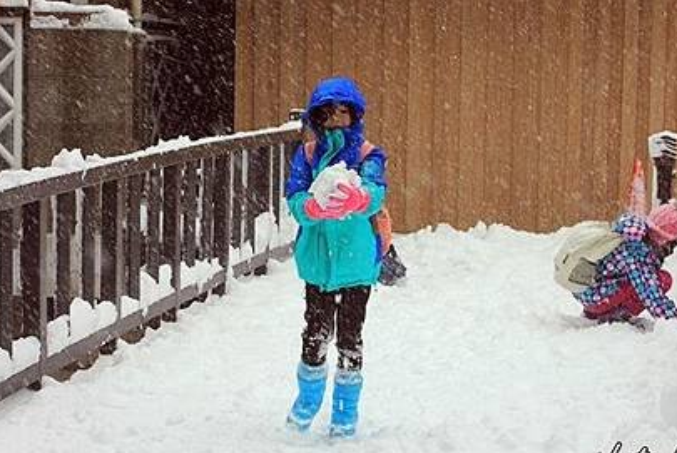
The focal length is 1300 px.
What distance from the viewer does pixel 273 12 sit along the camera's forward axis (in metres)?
13.6

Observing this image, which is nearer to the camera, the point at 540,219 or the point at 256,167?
the point at 256,167

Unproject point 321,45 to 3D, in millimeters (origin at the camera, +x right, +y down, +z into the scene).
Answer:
(-175, -1893, 13588)

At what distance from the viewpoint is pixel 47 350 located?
22.5 ft

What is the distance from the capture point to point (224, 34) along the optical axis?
16.7 metres

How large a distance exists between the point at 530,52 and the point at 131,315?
667cm

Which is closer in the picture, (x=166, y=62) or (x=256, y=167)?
(x=256, y=167)

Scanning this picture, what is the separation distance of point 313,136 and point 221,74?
10871mm

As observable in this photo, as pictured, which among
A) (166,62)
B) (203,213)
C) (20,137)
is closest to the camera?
(203,213)

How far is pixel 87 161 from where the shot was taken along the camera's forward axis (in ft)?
24.7

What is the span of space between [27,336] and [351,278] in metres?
1.80

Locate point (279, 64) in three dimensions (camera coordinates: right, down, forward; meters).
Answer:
(-0.62, -1.72, 13.72)

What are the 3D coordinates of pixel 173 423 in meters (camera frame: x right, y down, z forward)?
(-0.81, 0.96, 6.37)

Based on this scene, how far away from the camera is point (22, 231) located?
6813 mm

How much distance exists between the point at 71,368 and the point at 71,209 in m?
1.72

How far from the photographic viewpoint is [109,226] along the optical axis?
7.86 meters

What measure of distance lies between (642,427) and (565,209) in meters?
7.47

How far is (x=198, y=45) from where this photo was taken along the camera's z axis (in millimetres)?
16647

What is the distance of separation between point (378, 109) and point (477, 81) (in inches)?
41.8

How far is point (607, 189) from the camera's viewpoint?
43.5ft

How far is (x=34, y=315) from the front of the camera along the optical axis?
6694mm

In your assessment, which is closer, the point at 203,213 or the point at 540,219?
the point at 203,213

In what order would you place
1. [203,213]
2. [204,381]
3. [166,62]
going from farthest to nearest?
[166,62] → [203,213] → [204,381]
